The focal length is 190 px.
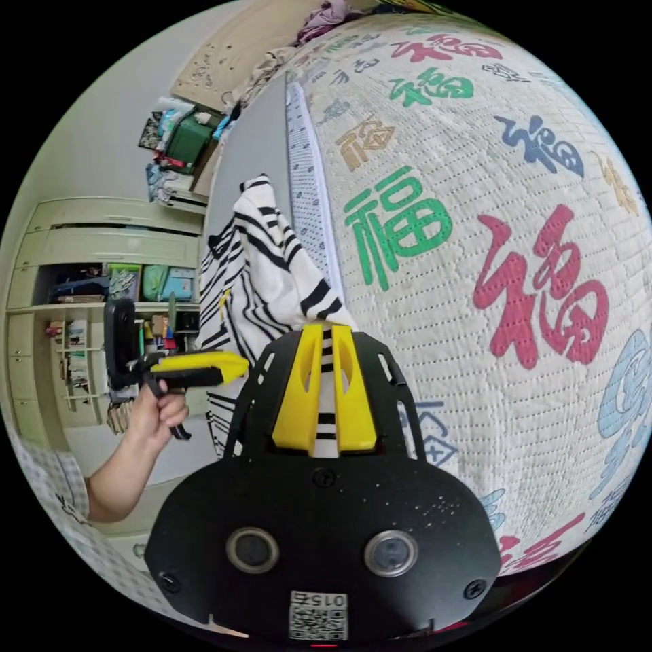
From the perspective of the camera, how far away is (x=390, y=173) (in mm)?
155

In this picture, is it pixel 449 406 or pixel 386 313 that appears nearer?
pixel 449 406

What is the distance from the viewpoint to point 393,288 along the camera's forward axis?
0.556 ft

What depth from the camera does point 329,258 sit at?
0.208 m

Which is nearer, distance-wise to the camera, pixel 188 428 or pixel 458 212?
pixel 458 212

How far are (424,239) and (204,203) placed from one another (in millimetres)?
2149

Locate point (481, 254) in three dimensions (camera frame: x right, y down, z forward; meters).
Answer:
(0.121, -0.062, 0.115)

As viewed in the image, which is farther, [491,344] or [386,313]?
[386,313]

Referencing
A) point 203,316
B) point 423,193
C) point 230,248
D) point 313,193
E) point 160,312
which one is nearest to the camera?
point 423,193

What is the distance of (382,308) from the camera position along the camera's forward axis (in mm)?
178

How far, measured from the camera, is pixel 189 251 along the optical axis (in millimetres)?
1952

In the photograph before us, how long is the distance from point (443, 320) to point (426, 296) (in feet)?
0.083

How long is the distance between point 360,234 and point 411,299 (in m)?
0.091

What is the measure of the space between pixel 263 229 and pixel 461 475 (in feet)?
1.195

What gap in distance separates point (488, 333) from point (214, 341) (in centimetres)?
53.8

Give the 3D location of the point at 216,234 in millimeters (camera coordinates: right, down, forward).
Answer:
(-328, -288, 465)

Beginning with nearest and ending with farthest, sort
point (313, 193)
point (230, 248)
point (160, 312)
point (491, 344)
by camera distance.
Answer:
1. point (491, 344)
2. point (313, 193)
3. point (230, 248)
4. point (160, 312)

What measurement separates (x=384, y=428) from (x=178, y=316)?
2532mm

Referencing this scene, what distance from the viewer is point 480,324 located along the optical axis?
12.0 centimetres

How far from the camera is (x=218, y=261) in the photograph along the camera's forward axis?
0.427 metres

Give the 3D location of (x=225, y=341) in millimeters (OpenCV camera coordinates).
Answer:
(-229, 18, 388)

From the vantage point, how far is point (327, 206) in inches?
8.38

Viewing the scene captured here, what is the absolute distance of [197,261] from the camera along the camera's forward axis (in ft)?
6.686
